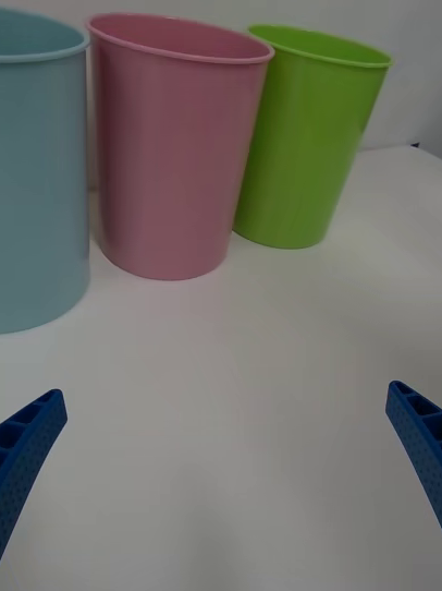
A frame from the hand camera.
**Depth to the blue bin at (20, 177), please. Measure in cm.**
Roughly 29 cm

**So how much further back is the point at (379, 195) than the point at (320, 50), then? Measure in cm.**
Roughly 18 cm

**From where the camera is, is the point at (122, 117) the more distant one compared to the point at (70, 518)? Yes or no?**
Yes

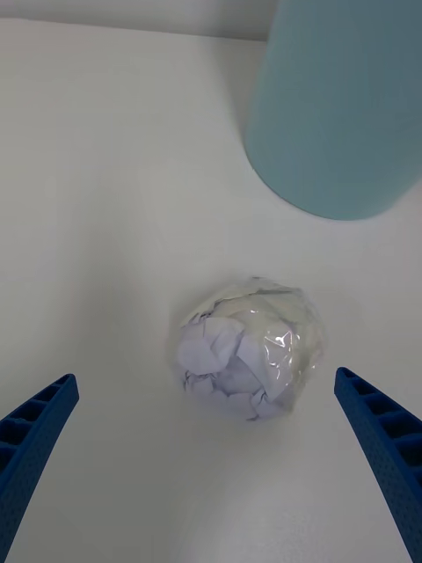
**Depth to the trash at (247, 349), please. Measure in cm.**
Roughly 16 cm

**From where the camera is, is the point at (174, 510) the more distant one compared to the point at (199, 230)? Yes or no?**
No

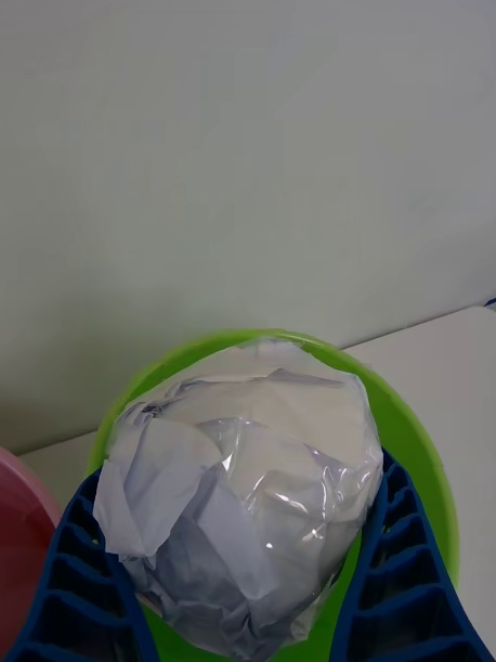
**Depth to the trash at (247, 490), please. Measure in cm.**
Roughly 9 cm

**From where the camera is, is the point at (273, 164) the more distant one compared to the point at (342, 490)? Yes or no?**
Yes

